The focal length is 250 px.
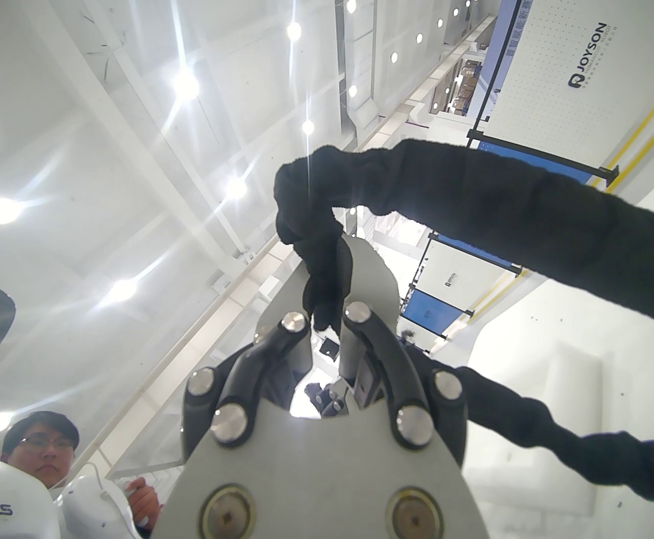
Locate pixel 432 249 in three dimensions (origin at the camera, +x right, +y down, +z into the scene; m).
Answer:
(1.439, -0.146, 3.296)

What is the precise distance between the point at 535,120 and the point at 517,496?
2490 millimetres

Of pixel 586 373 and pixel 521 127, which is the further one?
pixel 521 127

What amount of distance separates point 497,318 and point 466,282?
3.159 metres

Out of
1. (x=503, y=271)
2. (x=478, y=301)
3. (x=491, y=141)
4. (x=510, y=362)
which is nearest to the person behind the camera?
(x=510, y=362)

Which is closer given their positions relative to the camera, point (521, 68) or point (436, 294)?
point (521, 68)

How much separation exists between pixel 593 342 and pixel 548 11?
7.394 ft

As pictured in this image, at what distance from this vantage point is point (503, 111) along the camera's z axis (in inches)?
73.20

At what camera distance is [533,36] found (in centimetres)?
145.7

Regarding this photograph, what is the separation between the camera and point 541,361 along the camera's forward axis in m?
0.273

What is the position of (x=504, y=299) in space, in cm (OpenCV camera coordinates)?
(212.6, 46.9, 285.9)

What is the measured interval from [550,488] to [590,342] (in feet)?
0.601

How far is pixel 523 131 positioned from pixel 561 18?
0.755 m

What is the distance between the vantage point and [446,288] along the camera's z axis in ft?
12.118

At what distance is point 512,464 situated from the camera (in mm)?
276

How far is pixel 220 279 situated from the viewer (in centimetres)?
532.8

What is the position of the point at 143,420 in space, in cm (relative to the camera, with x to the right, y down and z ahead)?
(-330.8, 290.4, 415.8)

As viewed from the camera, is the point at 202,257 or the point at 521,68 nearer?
the point at 521,68

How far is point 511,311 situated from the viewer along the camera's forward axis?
21.18 inches

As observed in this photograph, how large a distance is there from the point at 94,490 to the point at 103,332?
4761 millimetres

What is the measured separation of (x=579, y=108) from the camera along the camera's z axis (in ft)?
5.137

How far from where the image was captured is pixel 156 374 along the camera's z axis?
4.522m

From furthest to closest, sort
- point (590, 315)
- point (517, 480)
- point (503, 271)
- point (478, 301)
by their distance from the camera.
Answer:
1. point (478, 301)
2. point (503, 271)
3. point (590, 315)
4. point (517, 480)
